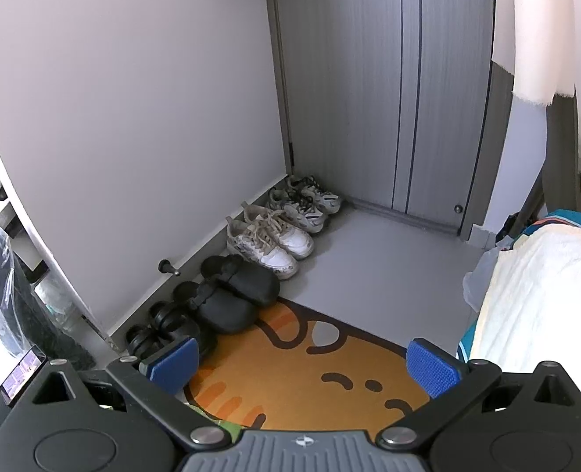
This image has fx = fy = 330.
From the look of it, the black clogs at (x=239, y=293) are 88.5 cm from the camera.
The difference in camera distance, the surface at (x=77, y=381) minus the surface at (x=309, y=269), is -92.1 cm.
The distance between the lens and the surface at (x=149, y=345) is 73.4 cm.
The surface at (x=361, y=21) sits 79.2 cm from the camera.
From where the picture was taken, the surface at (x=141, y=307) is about 85.0 cm away.
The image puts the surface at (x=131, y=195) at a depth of 76.1 cm.
